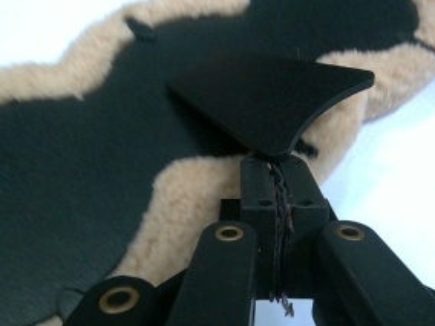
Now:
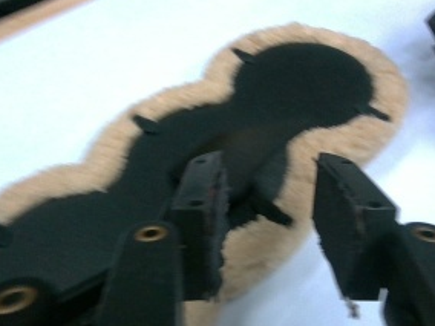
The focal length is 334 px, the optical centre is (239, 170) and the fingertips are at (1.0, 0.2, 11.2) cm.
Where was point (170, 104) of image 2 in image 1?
[173, 10]
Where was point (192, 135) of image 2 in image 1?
[195, 47]
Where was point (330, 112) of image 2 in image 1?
[365, 37]
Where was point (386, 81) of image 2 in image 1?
[434, 10]
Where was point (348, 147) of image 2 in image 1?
[387, 77]
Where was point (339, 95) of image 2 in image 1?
[377, 20]
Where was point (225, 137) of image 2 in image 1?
[236, 53]
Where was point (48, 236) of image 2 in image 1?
[5, 144]
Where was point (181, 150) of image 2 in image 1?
[181, 62]
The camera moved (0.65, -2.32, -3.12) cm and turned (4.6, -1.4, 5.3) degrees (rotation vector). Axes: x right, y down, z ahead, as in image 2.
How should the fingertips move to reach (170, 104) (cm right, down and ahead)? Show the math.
Match in image 1: (173, 10)
Lens distortion: small
Corrected for the turn = (173, 10) rotated by (-4.6, 1.4, -5.3) degrees = (171, 49)
Shift in y = 49 − 104 = -55 px
Pixels from centre = 49 − 170 = -121 px
Depth = (focal length × move down − pixels from centre × move ahead) / shift = (334 × (-2.32) − (-121) × (-3.12)) / (-55) = (-774.88 − 377.52) / (-55) = -1152.4 / (-55) = 21.0 cm
Right of the camera = (x − centre x) × depth / focal length = (170 − 239) × 21.0 / 334 = -4.3 cm
Down from the camera = (y − centre y) × depth / focal length = (104 − 170) × 21.0 / 334 = -4.1 cm
Offset = (right, down, depth) − fingertips = (-4.3, -4.1, 21.0) − (1.0, 0.2, 11.2) = (-5.3, -4.3, 9.8) cm
If I closed now, would that point be between the fingertips? no
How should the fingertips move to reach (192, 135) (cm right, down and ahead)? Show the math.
Match in image 1: (195, 47)
Lens distortion: small
Corrected for the turn = (195, 47) rotated by (-4.6, 1.4, -5.3) degrees = (195, 81)
Shift in y = 81 − 135 = -54 px
Pixels from centre = 81 − 170 = -89 px
Depth = (focal length × move down − pixels from centre × move ahead) / shift = (334 × (-2.32) − (-89) × (-3.12)) / (-54) = (-774.88 − 277.68) / (-54) = -1052.56 / (-54) = 19.5 cm
Right of the camera = (x − centre x) × depth / focal length = (192 − 239) × 19.5 / 334 = -2.7 cm
Down from the camera = (y − centre y) × depth / focal length = (135 − 170) × 19.5 / 334 = -2.0 cm
Offset = (right, down, depth) − fingertips = (-2.7, -2.0, 19.5) − (1.0, 0.2, 11.2) = (-3.7, -2.2, 8.3) cm
If I closed now, would that point be between the fingertips? no
